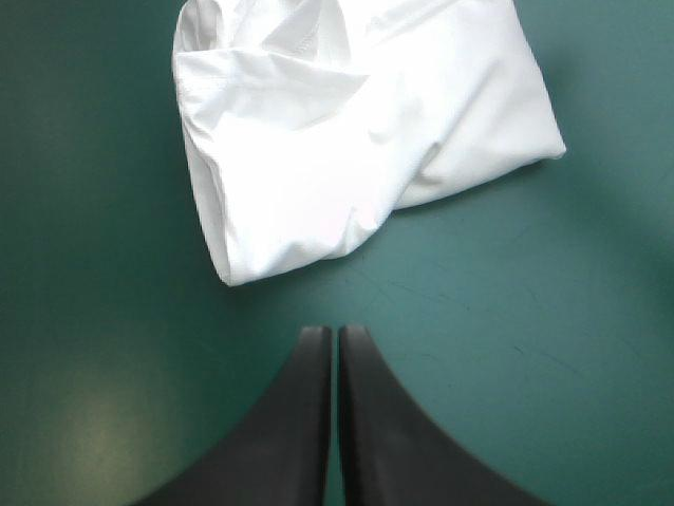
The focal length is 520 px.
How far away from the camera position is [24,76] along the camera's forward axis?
0.384 meters

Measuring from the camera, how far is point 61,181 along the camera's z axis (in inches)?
14.59

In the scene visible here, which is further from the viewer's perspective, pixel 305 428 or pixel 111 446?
pixel 111 446

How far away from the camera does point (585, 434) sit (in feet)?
1.144

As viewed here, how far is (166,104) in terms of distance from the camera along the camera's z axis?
1.252 feet

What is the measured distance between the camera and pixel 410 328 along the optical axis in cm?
35.8

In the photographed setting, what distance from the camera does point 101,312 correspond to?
0.355 metres

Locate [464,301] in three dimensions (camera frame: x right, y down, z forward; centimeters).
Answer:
(8.7, 3.3, 36.2)

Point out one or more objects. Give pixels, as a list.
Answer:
- T-shirt (353, 130)

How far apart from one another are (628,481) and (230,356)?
0.874 ft

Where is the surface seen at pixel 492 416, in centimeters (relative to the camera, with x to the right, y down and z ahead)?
(10.1, 10.6, 34.9)

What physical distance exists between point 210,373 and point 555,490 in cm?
23.2

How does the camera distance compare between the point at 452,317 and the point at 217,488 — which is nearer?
the point at 217,488

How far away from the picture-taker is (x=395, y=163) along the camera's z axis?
0.345 meters

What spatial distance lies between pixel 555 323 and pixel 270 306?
0.193 m

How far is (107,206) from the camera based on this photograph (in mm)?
368

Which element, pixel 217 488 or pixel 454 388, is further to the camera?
pixel 454 388

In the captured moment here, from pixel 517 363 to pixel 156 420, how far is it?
23.8 cm
